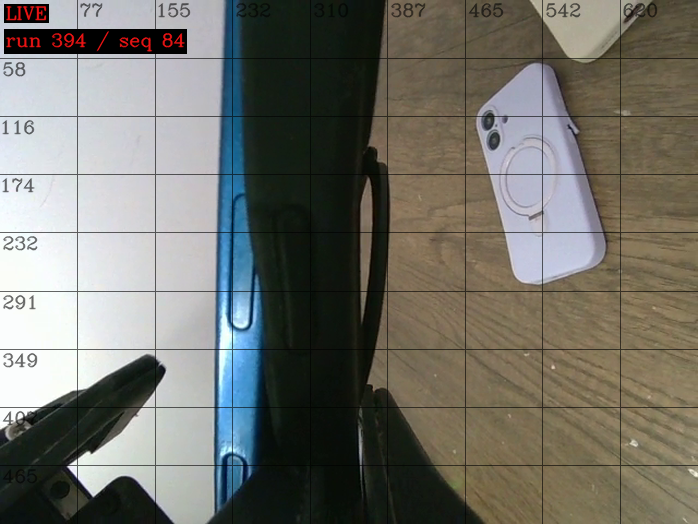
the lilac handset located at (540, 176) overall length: 15.1 cm
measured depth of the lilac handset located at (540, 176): 30.2 cm
